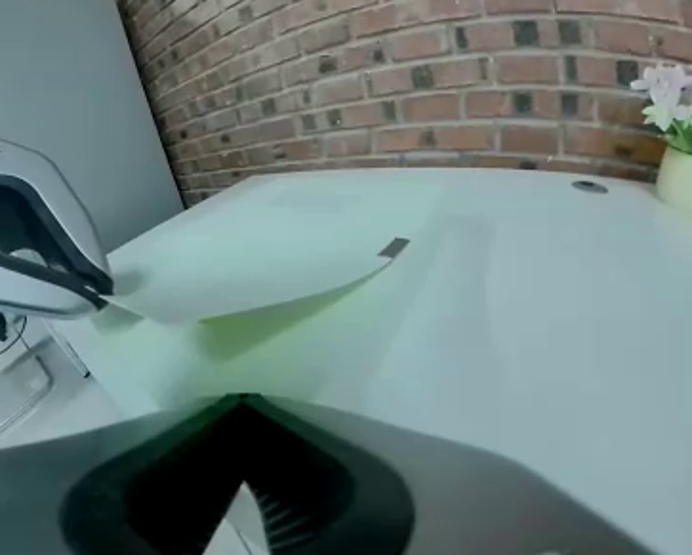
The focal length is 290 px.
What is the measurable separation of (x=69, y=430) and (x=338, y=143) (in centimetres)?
146.6

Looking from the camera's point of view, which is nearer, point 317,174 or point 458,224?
point 458,224

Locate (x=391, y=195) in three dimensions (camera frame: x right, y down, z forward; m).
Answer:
(0.077, -0.129, 0.467)

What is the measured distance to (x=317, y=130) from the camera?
0.627m

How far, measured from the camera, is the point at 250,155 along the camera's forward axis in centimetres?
73.1

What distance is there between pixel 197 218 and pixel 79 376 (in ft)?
4.116

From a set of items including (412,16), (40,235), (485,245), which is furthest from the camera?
(412,16)

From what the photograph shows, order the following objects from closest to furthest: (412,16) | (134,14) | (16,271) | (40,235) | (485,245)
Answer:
(16,271) → (40,235) → (485,245) → (412,16) → (134,14)

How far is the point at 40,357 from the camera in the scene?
1.027m

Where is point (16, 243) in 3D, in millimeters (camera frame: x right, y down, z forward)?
(-200, -18, 99)

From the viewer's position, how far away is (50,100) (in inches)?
14.88

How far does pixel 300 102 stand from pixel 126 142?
0.537 metres

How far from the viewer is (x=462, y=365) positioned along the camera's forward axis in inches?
7.96

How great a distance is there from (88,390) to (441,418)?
1478 millimetres

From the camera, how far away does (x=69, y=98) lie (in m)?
0.423

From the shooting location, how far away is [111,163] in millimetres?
586

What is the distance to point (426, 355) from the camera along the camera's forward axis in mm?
208

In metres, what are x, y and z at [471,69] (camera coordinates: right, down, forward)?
(0.250, -0.353, 0.458)

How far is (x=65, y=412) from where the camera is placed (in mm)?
809

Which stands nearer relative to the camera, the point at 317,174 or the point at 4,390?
the point at 317,174

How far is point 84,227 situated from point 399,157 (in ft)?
1.986

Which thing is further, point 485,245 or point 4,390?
point 4,390

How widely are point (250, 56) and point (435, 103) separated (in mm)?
440
